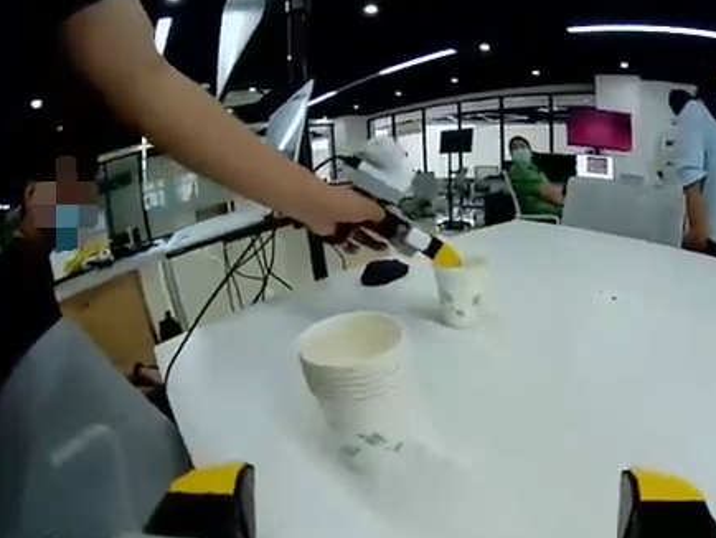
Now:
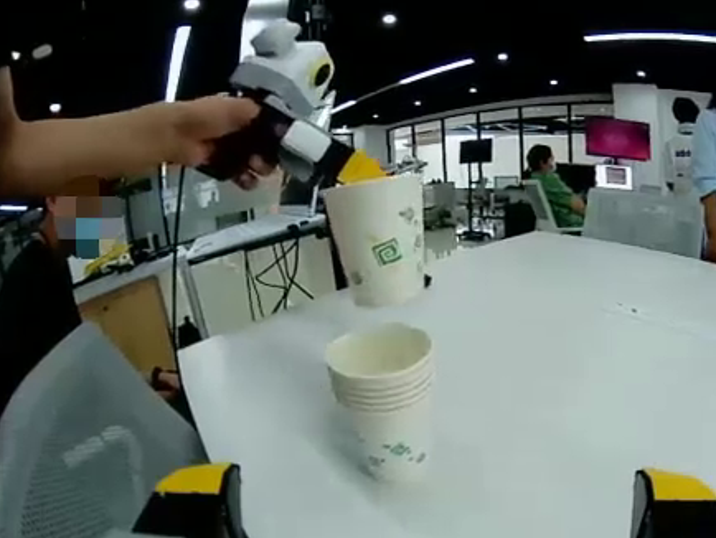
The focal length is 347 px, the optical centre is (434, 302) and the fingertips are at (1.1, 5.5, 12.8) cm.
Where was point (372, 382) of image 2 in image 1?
[343, 371]
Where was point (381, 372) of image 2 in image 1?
[353, 360]
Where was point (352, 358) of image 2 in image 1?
[323, 348]
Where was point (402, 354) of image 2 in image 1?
[374, 342]
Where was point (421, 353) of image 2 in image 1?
[393, 342]
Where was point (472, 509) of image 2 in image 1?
[452, 499]
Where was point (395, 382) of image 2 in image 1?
[366, 370]
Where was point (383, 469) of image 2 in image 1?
[359, 459]
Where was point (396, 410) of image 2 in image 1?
[369, 398]
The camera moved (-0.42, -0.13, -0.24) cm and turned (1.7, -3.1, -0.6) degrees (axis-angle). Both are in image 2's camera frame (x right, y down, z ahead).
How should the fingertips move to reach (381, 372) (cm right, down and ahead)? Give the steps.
Same point in image 1: (353, 360)
Lens distortion: small
Without the rotation = (353, 360) rotated by (-1.7, 3.1, 0.6) degrees = (372, 369)
Disparity in x = 372 - 381 = -9 px, too small to triangulate
Estimated depth ≈ 25.2 cm
Right of the camera = (x - centre x) × depth / focal length = (381 - 434) × 25.2 / 347 = -3.8 cm
Down from the camera = (y - centre y) × depth / focal length = (372 - 302) × 25.2 / 347 = 5.1 cm
From the fingertips = (right, down, depth) - fingertips = (-3.8, 5.1, 25.2) - (1.1, 5.5, 12.8) = (-4.9, -0.4, 12.4) cm
Between the fingers? no
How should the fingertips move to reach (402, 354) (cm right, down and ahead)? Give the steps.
Same point in image 1: (374, 342)
Lens distortion: small
Without the rotation = (374, 342) rotated by (-1.7, 3.1, 0.6) degrees = (393, 352)
Disparity in x = 393 - 402 = -9 px, too small to triangulate
Estimated depth ≈ 24.9 cm
Right of the camera = (x - centre x) × depth / focal length = (402 - 434) × 24.9 / 347 = -2.3 cm
Down from the camera = (y - centre y) × depth / focal length = (354 - 302) × 24.9 / 347 = 3.7 cm
From the fingertips = (right, down, depth) - fingertips = (-2.3, 3.7, 24.9) - (1.1, 5.5, 12.8) = (-3.4, -1.8, 12.1) cm
Between the fingers? no
